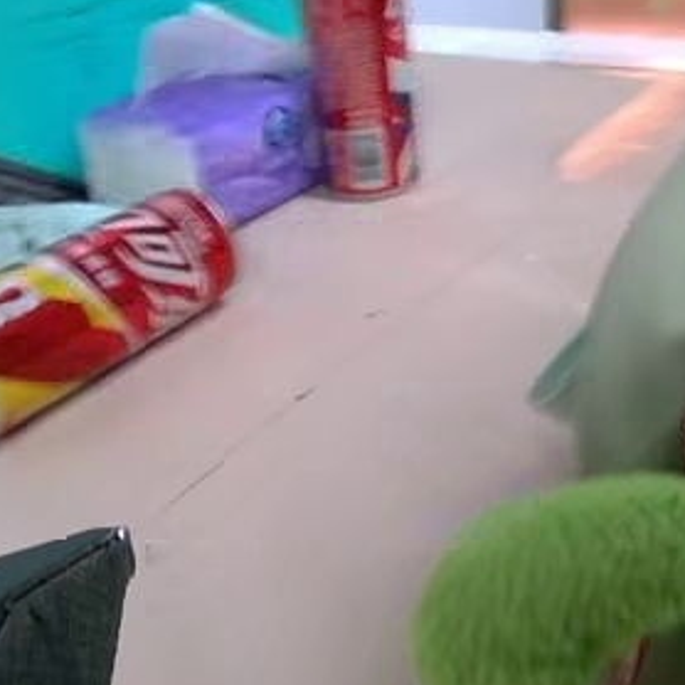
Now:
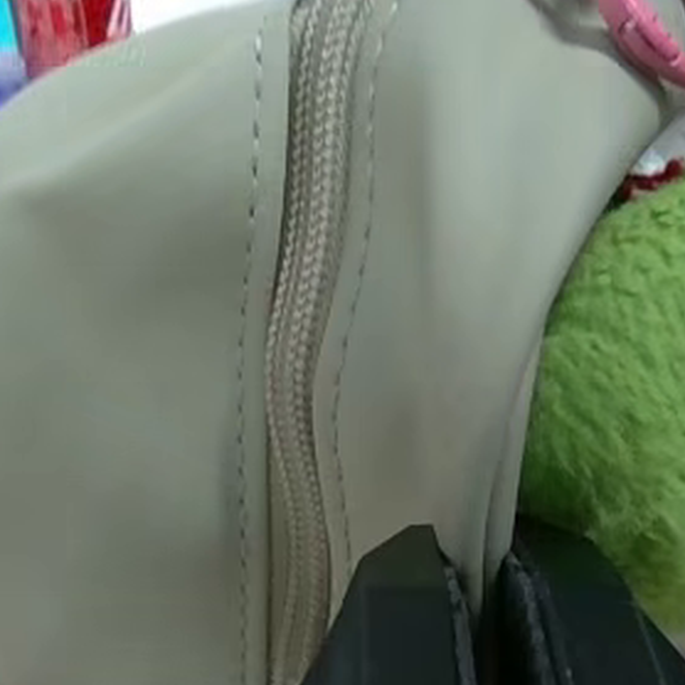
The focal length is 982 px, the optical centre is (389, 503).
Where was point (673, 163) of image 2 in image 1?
moved
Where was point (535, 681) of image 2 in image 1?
on the gripper
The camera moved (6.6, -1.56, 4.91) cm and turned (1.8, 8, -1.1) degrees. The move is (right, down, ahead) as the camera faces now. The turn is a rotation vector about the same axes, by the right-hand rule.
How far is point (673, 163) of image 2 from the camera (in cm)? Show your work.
Same point in image 1: it moved, so can't triangulate
Estimated depth ≈ 10.2 cm
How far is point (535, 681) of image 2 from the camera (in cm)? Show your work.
Same point in image 1: it moves with the camera, so can't triangulate
Estimated depth ≈ 7.3 cm
